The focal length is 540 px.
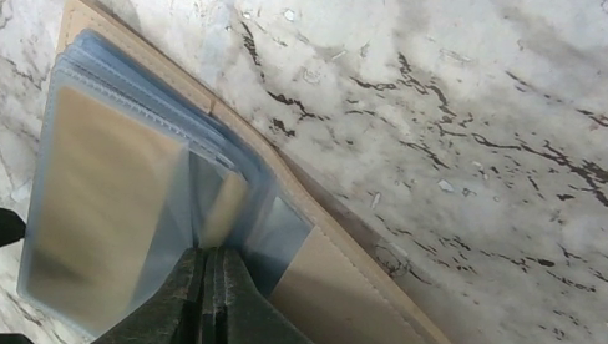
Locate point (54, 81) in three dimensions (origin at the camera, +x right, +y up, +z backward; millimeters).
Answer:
(-66, 24, -136)

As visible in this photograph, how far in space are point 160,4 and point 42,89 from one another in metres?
0.071

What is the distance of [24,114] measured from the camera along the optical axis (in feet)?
0.644

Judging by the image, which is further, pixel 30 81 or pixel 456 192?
pixel 30 81

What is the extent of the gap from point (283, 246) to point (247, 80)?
4.1 centimetres

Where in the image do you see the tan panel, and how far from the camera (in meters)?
(354, 292), 0.125 meters

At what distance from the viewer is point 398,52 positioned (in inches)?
4.31

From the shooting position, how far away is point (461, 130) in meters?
0.106

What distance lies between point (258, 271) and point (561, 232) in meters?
0.069

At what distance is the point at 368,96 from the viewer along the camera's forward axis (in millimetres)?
115

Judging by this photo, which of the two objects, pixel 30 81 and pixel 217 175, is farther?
pixel 30 81

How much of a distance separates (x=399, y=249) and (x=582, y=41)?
0.173 feet

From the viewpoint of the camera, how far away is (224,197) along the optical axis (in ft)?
0.439

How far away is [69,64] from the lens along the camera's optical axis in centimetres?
13.4

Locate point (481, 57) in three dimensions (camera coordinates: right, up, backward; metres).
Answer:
(0.031, 0.020, -0.101)

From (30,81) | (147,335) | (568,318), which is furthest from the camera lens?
(30,81)

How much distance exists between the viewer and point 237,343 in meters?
0.080

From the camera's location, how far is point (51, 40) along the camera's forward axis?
6.79 inches

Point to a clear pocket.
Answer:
(92, 201)
